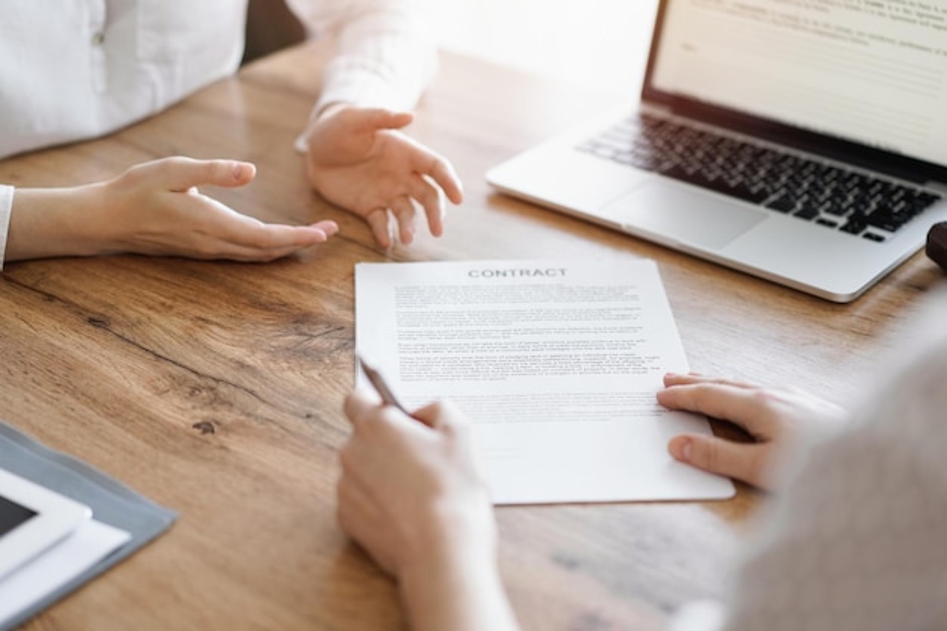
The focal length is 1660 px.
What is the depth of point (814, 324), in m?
1.111
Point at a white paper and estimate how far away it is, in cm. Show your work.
Location: (540, 369)
Opposite edges: (356, 276), (731, 484)
Span in the image = √((731 - 356)² + (484 - 276)²) = 429 px
Real span ≈ 27.4 cm
Distance = focal length × real span / span in the image = 1660 × 27.4 / 429 = 106.0 cm
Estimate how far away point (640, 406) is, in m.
1.024
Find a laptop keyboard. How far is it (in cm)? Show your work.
Location: (763, 176)
Opposite edges: (584, 142), (920, 212)
Span in the image = √((920 - 584)² + (212 - 142)²) = 343 px
Real span ≈ 26.1 cm
Distance = focal length × real span / span in the image = 1660 × 26.1 / 343 = 126.3 cm
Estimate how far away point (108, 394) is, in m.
1.028
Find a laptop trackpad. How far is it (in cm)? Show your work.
Location: (683, 214)
Opposite edges: (602, 206), (764, 218)
Span in the image = √((764 - 602)² + (218 - 206)²) = 162 px
Real span ≈ 11.9 cm
Distance = focal length × real span / span in the image = 1660 × 11.9 / 162 = 121.9 cm
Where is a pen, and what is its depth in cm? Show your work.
Location: (380, 385)
Opposite edges: (356, 353), (406, 415)
Span in the image = √((406 - 356)² + (415 - 353)²) = 80 px
Real span ≈ 4.5 cm
Distance = focal length × real span / span in the image = 1660 × 4.5 / 80 = 93.4 cm
